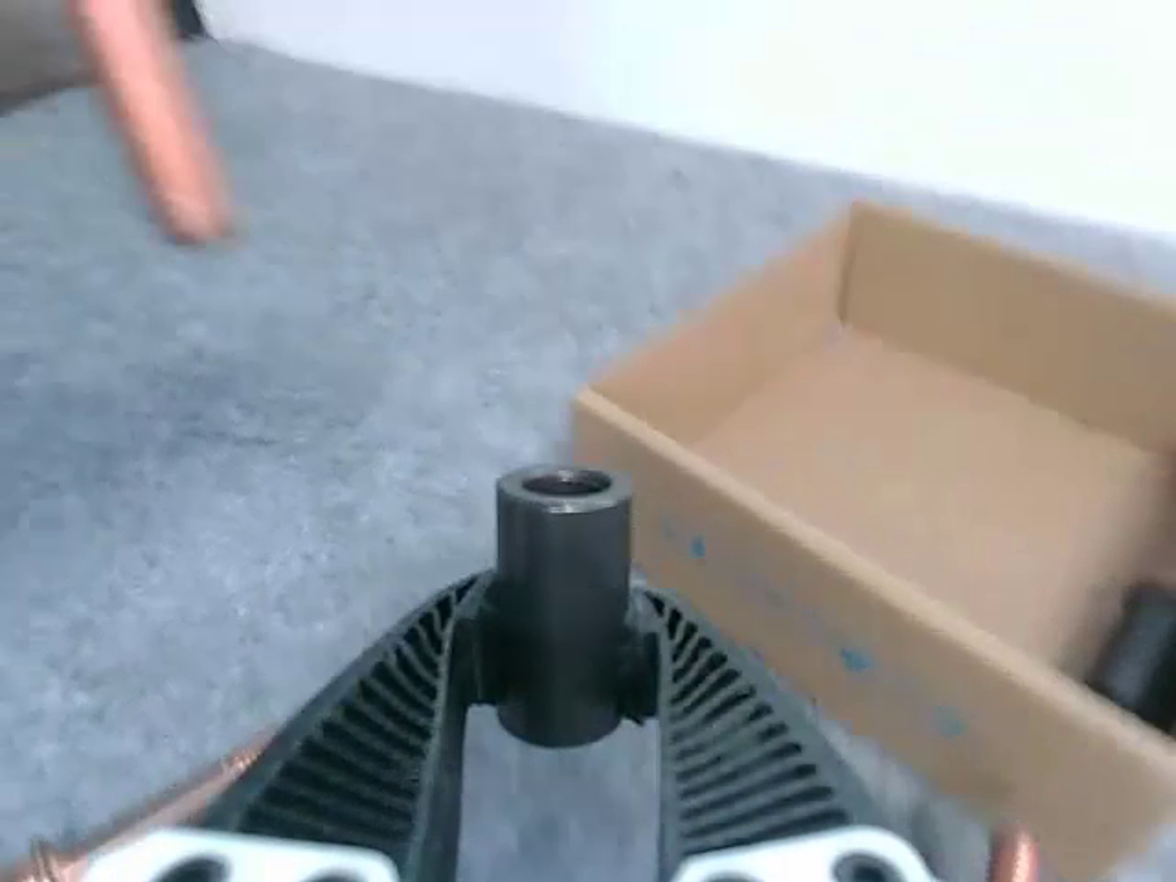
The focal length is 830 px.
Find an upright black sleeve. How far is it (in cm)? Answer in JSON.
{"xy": [563, 581], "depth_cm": 10.5}
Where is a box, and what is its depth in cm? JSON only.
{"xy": [735, 508], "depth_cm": 19.2}
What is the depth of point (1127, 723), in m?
0.146
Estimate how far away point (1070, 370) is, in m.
0.274
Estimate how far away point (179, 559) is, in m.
0.251
